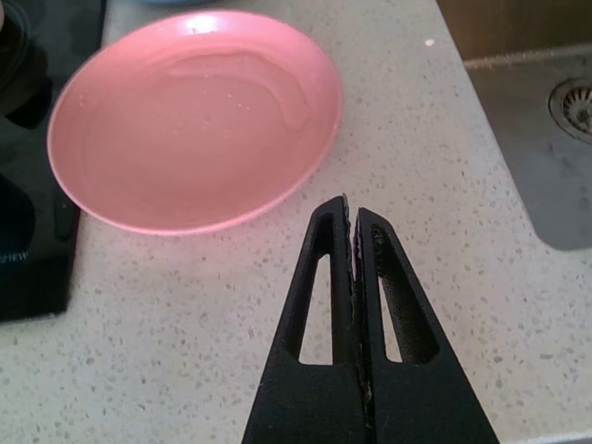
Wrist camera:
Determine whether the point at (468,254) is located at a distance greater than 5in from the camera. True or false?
True
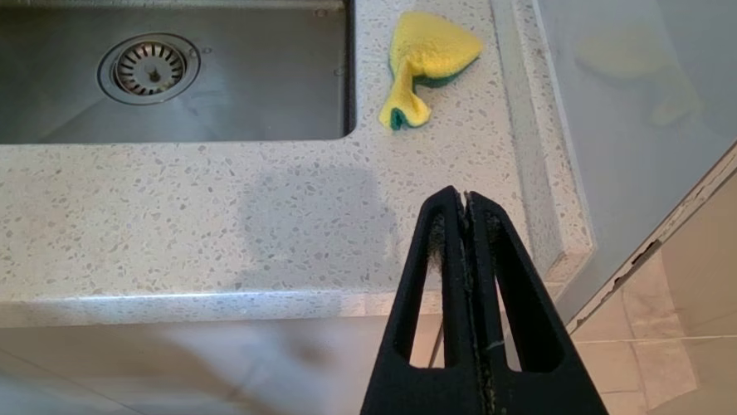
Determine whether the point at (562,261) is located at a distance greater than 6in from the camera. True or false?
True
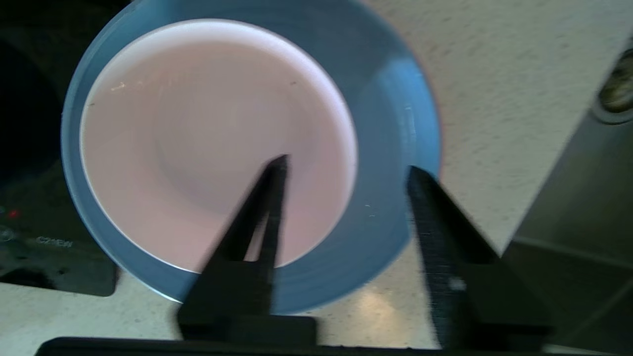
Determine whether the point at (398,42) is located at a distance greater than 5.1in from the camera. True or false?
True
